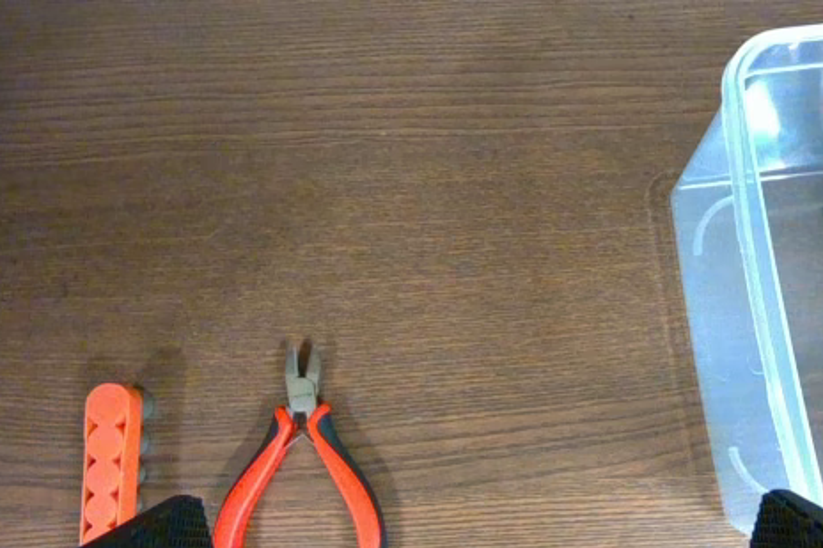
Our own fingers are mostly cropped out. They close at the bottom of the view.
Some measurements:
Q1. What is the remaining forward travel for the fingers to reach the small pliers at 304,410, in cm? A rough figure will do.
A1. About 14 cm.

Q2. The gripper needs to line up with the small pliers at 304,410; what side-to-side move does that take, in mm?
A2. It's 81 mm to the left.

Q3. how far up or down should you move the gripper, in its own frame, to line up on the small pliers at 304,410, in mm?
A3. It's 76 mm down in the gripper's frame.

